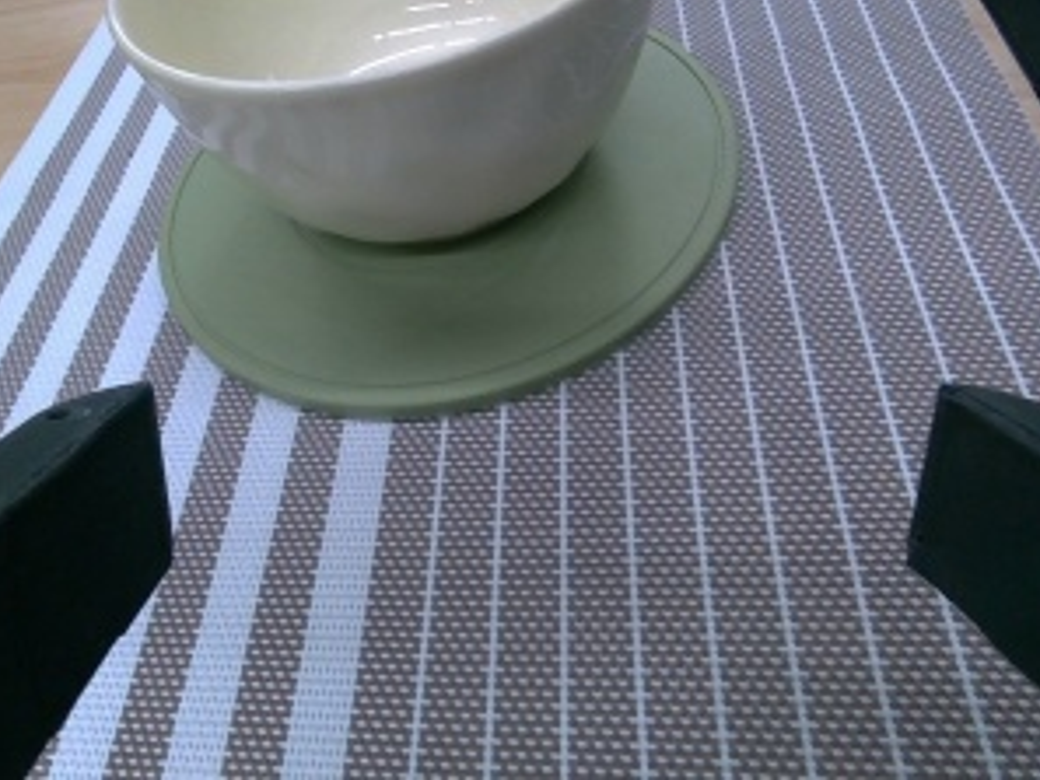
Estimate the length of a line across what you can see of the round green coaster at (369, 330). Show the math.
Real span ~ 14.3 cm
Edge pixels: (185, 322), (737, 176)
Span in pixels = sqrt((737 - 185)**2 + (322 - 176)**2) = 571 px
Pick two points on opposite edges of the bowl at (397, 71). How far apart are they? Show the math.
Real span ~ 9.5 cm
Edge pixels: (152, 90), (625, 90)
Span in pixels = 625 - 152 = 473 px
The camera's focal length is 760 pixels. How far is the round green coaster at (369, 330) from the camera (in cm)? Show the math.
Distance = focal length * real span / span in pixels = 760 * 14.3 / 571 = 19.0 cm
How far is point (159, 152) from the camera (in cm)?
24.9
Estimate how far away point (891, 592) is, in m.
0.13
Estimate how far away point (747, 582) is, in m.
0.14
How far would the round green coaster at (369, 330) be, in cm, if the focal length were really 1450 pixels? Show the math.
Distance = focal length * real span / span in pixels = 1450 * 14.3 / 571 = 36.3 cm
